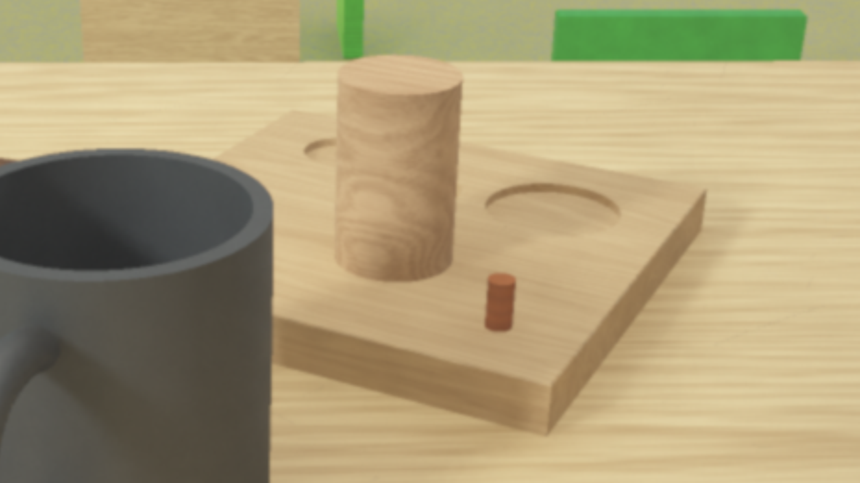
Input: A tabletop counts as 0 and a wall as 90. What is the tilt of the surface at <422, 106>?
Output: about 90 degrees
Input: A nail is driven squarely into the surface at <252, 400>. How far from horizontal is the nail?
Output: about 1 degree
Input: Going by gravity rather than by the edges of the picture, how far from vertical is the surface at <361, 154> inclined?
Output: about 0 degrees
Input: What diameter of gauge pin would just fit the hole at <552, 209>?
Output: about 4.4 cm
